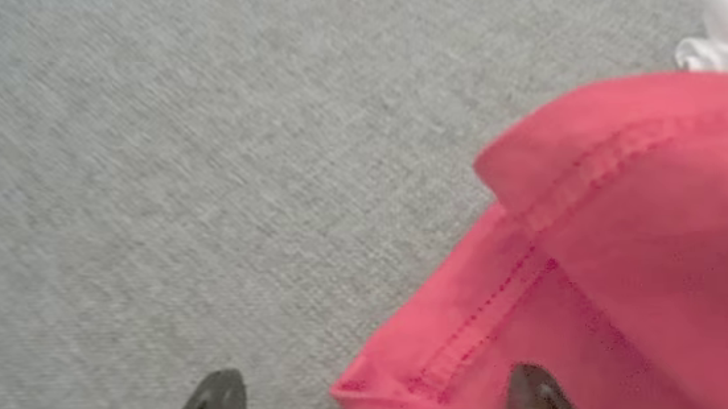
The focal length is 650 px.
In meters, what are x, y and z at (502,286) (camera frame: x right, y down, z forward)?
(0.024, 0.014, 0.113)

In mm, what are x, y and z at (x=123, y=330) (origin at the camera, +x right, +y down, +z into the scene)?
(-43, 22, 114)

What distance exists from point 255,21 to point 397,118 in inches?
1.89

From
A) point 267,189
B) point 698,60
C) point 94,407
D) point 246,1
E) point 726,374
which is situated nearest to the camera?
point 726,374

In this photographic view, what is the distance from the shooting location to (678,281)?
8.3cm

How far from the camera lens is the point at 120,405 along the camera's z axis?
4.13 inches

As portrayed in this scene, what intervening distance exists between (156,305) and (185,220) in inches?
0.76

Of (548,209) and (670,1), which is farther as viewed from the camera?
(670,1)

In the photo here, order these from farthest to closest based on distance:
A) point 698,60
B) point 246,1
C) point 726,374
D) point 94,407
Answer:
point 246,1 → point 698,60 → point 94,407 → point 726,374

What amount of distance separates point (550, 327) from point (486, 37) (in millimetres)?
82

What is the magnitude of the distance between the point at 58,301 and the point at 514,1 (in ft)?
0.42

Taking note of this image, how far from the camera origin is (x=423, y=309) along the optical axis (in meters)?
0.11

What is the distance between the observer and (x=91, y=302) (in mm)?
118

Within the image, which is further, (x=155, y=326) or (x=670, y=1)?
(x=670, y=1)

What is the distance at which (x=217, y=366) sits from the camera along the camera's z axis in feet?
0.36

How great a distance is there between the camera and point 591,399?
9.8 centimetres

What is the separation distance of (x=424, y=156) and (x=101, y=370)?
2.96 inches

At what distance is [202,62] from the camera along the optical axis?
160 millimetres

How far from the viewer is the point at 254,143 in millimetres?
142

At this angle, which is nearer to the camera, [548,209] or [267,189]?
[548,209]

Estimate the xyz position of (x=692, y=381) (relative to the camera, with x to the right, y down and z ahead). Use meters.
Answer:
(0.043, 0.023, 0.083)

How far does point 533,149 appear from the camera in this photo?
0.10 meters

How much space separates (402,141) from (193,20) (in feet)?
0.21
